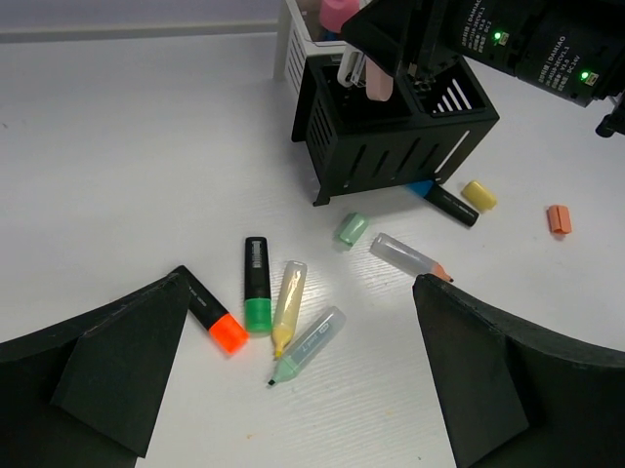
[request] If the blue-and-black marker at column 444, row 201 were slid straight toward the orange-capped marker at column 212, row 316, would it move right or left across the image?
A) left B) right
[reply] A
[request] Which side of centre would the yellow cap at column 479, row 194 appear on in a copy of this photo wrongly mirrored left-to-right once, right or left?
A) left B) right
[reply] A
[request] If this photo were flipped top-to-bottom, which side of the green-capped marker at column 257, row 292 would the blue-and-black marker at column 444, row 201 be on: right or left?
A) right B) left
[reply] A
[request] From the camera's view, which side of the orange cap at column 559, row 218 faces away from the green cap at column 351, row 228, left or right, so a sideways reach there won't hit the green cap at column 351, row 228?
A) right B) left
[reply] A
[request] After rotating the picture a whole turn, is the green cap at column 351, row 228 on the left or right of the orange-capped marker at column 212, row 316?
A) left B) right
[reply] B
